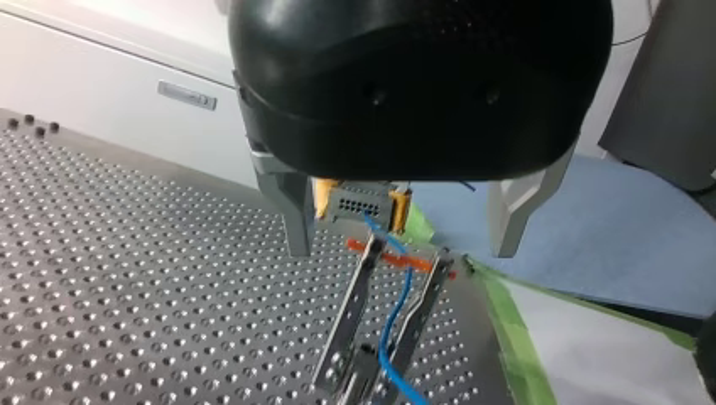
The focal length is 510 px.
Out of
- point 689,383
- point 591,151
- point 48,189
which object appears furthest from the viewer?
point 591,151

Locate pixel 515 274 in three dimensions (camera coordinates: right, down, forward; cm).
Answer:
(20.7, 7.6, 70.0)

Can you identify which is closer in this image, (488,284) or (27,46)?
(488,284)

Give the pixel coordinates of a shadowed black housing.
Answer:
[423, 76]

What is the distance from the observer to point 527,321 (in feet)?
1.853

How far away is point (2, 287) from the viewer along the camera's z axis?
0.334 meters

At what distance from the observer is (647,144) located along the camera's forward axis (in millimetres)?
1141

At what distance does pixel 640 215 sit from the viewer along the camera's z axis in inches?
36.37

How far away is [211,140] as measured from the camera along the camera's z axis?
109.7 cm

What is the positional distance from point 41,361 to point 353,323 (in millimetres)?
213

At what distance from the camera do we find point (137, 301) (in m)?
0.368

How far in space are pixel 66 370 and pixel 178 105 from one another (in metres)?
0.863

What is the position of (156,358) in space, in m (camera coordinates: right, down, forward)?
(-0.130, 0.088, 0.323)

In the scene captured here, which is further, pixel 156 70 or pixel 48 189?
pixel 156 70

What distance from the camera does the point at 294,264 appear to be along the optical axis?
0.499 metres

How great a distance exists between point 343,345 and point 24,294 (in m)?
0.262

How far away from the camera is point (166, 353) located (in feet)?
1.080

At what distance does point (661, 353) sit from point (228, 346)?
21.07 inches
